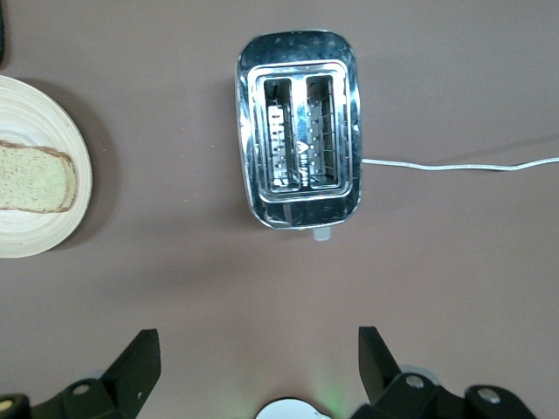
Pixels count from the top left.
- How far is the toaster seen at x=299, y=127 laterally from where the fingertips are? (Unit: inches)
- 1.4 inches to the right.
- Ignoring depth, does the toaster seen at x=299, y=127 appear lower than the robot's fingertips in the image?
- No.
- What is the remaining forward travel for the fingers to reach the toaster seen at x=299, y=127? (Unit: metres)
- About 0.282 metres.
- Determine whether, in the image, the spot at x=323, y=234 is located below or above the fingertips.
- Above.
